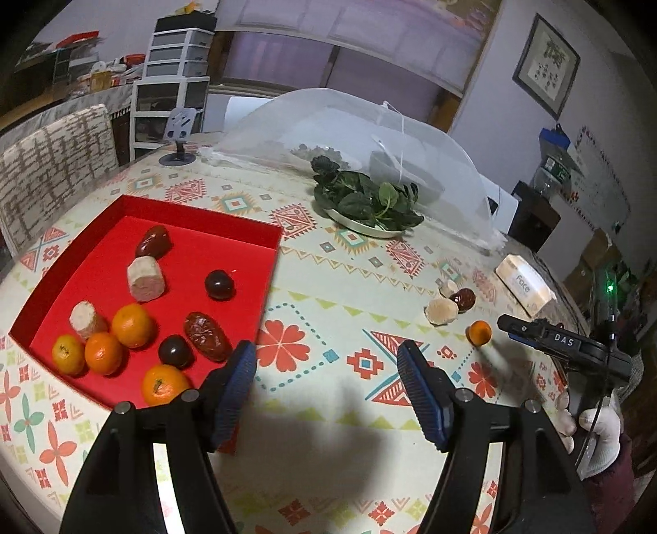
Input: How far away from the viewer does the red tray at pixel (230,224) sit? (Unit: cm)
Output: 27.5 cm
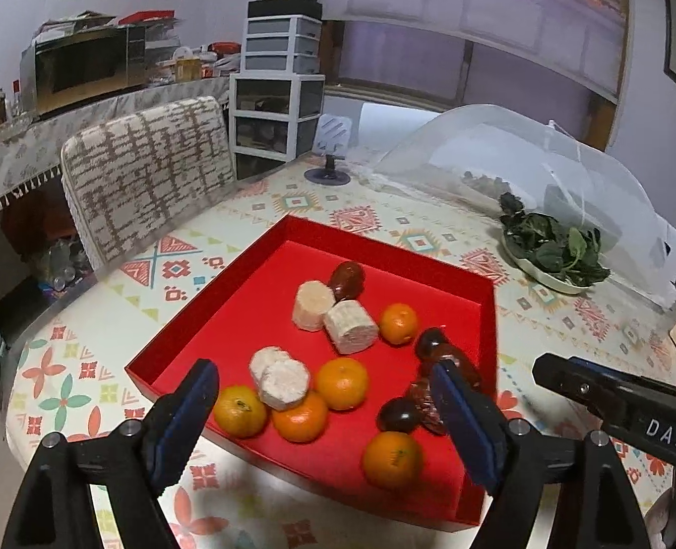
Input: How far away from the viewer does the red tray at pixel (246,265) sit? (Unit: cm)
Output: 27.9 cm
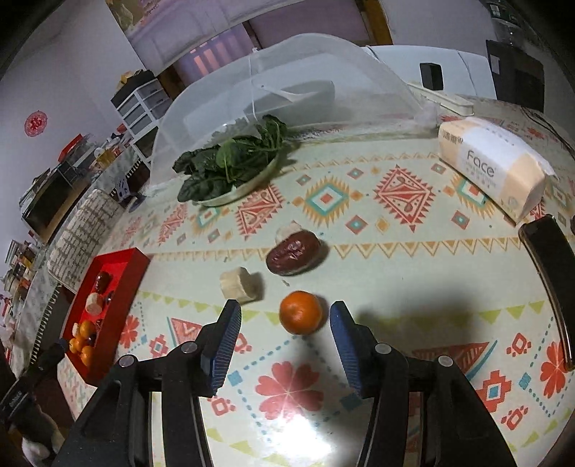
Input: How far away from the viewer does the red date at pixel (293,252) sit? (Unit: cm)
Output: 18.8 cm
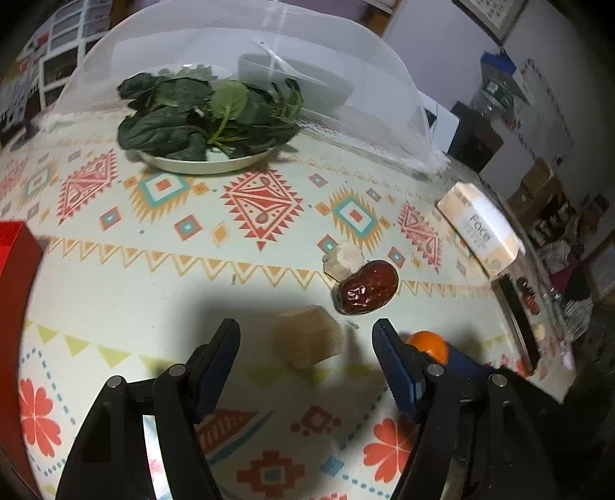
Input: How far away from the viewer does the tissue pack at pixel (479,227) sit? (Unit: cm)
Output: 25.9 cm
